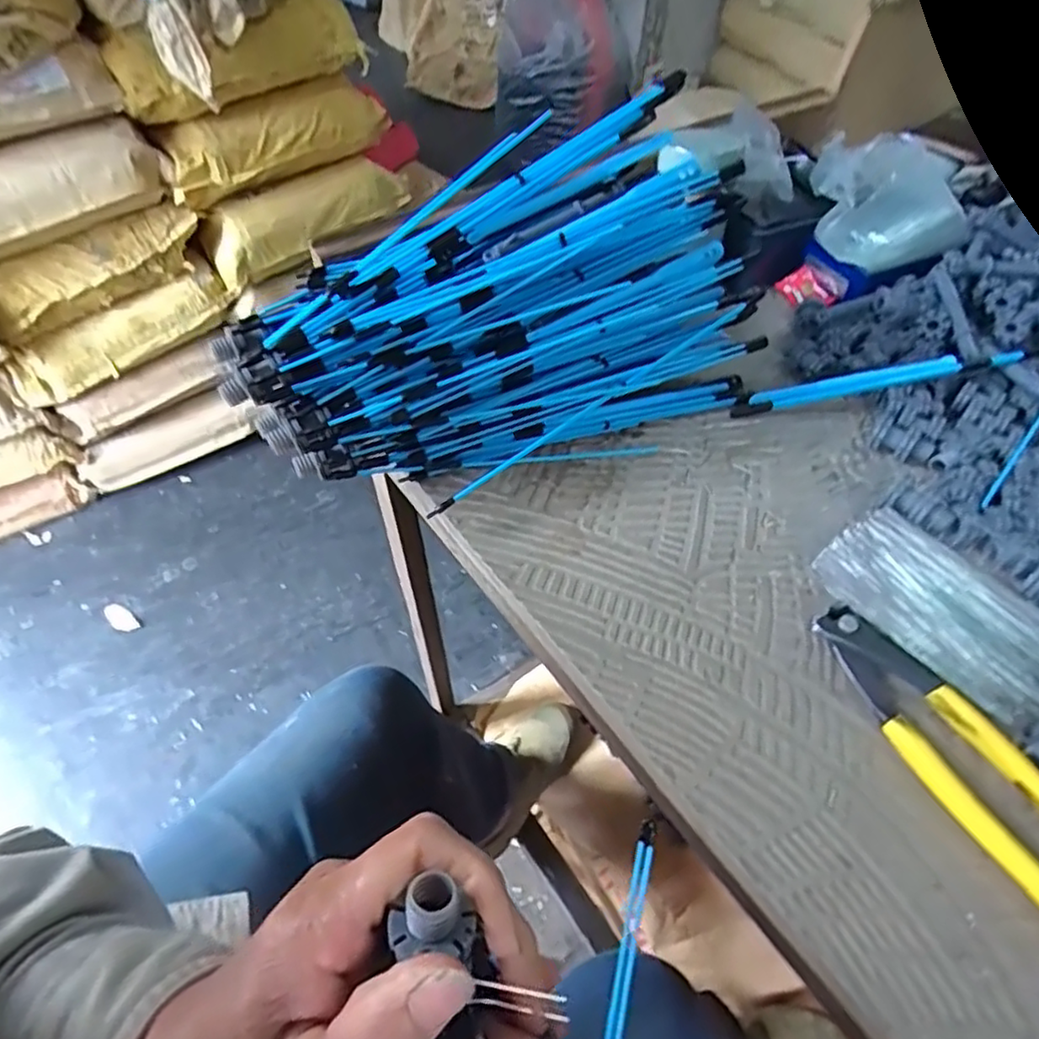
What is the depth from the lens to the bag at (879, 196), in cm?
52.2
